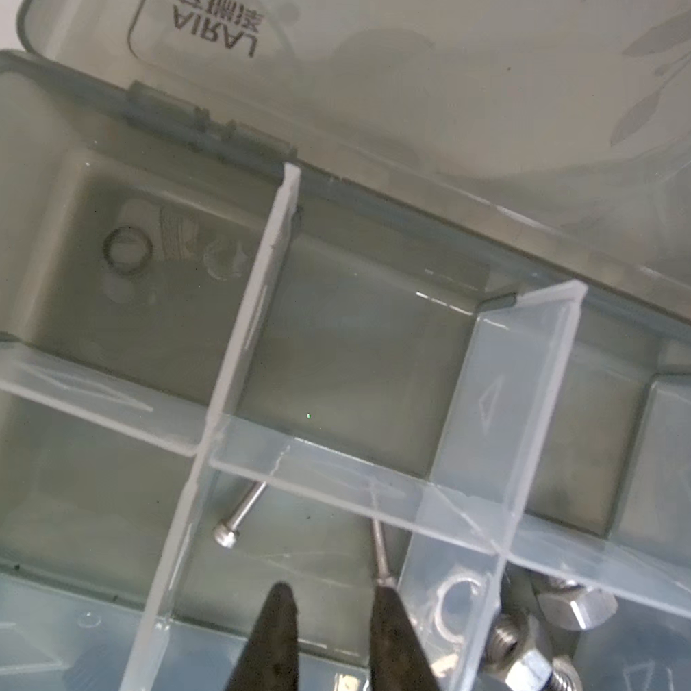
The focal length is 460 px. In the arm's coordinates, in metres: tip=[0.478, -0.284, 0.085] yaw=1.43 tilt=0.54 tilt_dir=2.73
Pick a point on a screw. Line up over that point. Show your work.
Screw: at (229, 527)
Spot straight below the gripper: (303, 526)
Error right in the image ≈ -0.024 m
Error up in the image ≈ 0.001 m
Image right, in the arm's axes = (cos(yaw), sin(yaw)) = (cos(1.43), sin(1.43)) = (0.140, 0.990)
Image up, in the arm's axes = (-sin(yaw), cos(yaw)) = (-0.990, 0.140)
Move = error right × image right + error up × image up = -0.024 × (0.140, 0.990) + 0.001 × (-0.990, 0.140) = (-0.004, -0.024) m
New position = tip + move = (0.478, -0.284) + (-0.004, -0.024) = (0.474, -0.308) m
Length of the move = √((-0.004)² + (-0.024)²) = 0.024 m
Lined up to begin with (within 0.02 m)? 0.024 ≥ 0.02, so no
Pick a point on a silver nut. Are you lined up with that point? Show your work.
Silver nut: at (576, 607)
Spot straight below the gripper: (303, 526)
Error right in the image ≈ 0.083 m
Error up in the image ≈ -0.021 m
Image right, in the arm's axes = (cos(yaw), sin(yaw)) = (cos(1.43), sin(1.43)) = (0.140, 0.990)
Image up, in the arm's axes = (-sin(yaw), cos(yaw)) = (-0.990, 0.140)
Move = error right × image right + error up × image up = 0.083 × (0.140, 0.990) + (-0.021) × (-0.990, 0.140) = (0.032, 0.079) m
New position = tip + move = (0.478, -0.284) + (0.032, 0.079) = (0.510, -0.205) m
Length of the move = √(0.032² + 0.079²) = 0.085 m
Lined up (within 0.02 m)? 0.085 ≥ 0.02, so no
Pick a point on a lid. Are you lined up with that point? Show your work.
Lid: at (649, 110)
Spot straight below the gripper: (303, 526)
Error right in the image ≈ 0.127 m
Error up in the image ≈ 0.138 m
Image right, in the arm's axes = (cos(yaw), sin(yaw)) = (cos(1.43), sin(1.43)) = (0.140, 0.990)
Image up, in the arm's axes = (-sin(yaw), cos(yaw)) = (-0.990, 0.140)
Move = error right × image right + error up × image up = 0.127 × (0.140, 0.990) + 0.138 × (-0.990, 0.140) = (-0.119, 0.145) m
New position = tip + move = (0.478, -0.284) + (-0.119, 0.145) = (0.359, -0.139) m
Length of the move = √((-0.119)² + 0.145²) = 0.188 m
Lined up (within 0.02 m)? 0.188 ≥ 0.02, so no
